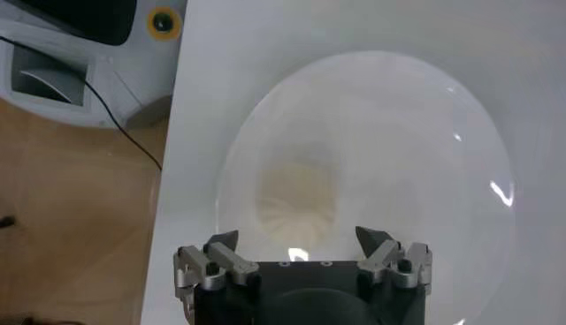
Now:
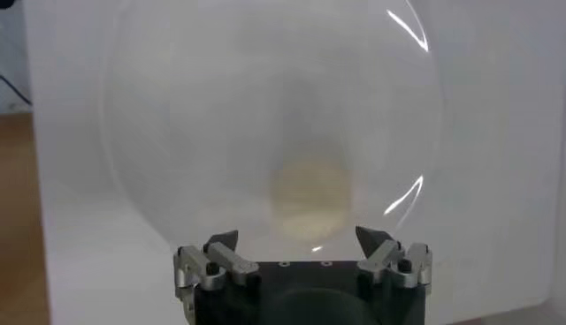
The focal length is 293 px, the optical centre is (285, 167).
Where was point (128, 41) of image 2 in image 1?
[250, 134]
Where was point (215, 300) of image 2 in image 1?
on the gripper
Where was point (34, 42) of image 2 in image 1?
[175, 124]
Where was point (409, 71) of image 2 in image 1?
[487, 184]
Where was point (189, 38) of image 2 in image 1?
[297, 135]
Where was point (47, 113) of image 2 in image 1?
[171, 181]
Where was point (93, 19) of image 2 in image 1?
[222, 110]
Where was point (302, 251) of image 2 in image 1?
out of view
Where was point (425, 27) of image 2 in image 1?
[506, 143]
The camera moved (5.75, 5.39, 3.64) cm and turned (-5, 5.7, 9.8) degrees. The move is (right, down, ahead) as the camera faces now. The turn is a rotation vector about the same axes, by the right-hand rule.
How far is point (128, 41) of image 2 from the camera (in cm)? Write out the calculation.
Same point in image 1: (250, 134)
Lens distortion: small
With the camera's turn undone = (250, 134) rotated by (5, -5.7, -9.8) degrees = (212, 116)
Disparity in x = 212 - 128 = 84 px
Pixels from centre = 212 - 285 = -73 px
Depth = (focal length × move right - pixels from centre × move ahead) / disparity = (293 × 5.75 - (-73) × 3.64) / 84 = (1684.75 - (-265.72)) / 84 = 1950.47 / 84 = 23.2 cm
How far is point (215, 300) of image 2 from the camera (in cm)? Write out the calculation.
Same point in image 1: it moves with the camera, so can't triangulate
Depth by eye ≈ 14.1 cm
